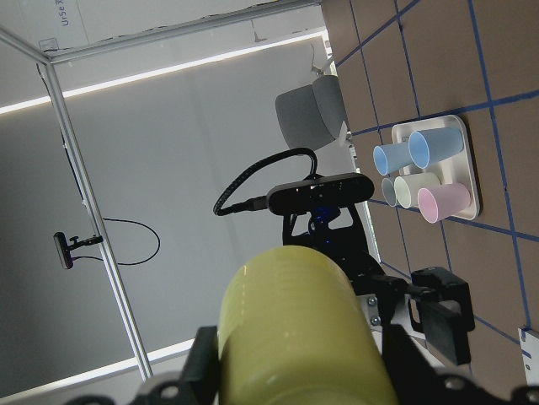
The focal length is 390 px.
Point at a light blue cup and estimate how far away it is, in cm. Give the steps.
Location: (392, 158)
Edges: (388, 144), (396, 170)
Apparent size = sqrt((396 - 388)^2 + (170 - 144)^2) = 27 px
True size ≈ 6.7 cm
Depth = focal length * true size / apparent size = 390 * 6.7 / 27 = 96.8 cm
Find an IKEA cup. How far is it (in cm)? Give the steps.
Location: (408, 185)
Edges: (396, 194), (440, 181)
Apparent size = sqrt((440 - 396)^2 + (194 - 181)^2) = 46 px
True size ≈ 10.2 cm
Depth = focal length * true size / apparent size = 390 * 10.2 / 46 = 86.5 cm
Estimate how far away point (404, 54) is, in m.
0.91
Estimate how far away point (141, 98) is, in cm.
214.4
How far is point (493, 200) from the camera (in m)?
0.74
